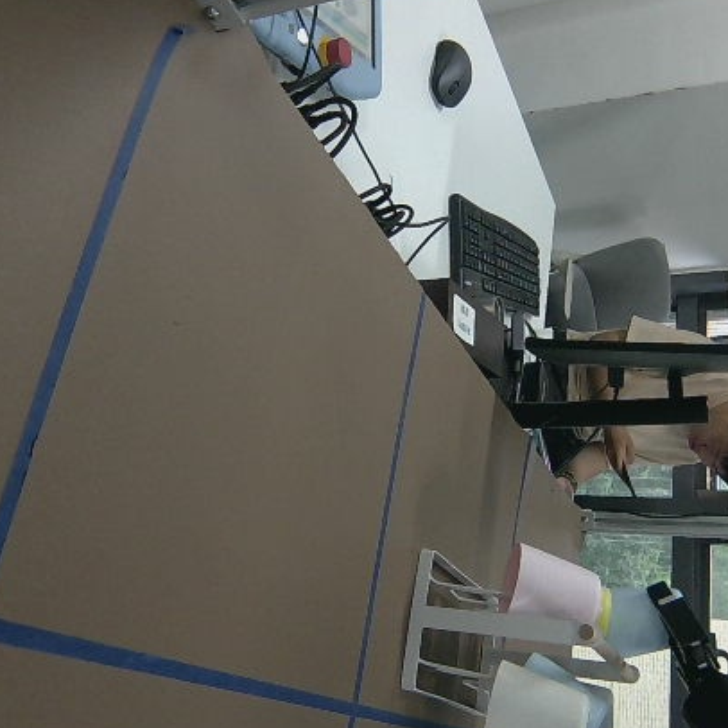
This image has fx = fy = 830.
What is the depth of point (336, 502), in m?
0.660
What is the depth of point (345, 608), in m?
0.672
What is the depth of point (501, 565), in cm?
105.4
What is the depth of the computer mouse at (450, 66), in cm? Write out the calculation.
True size: about 9.3 cm
Edge pixels: (450, 40), (450, 106)
Apparent size = 106 - 40 = 66 px
Depth = focal length * true size / apparent size = 830 * 9.3 / 66 = 117.0 cm
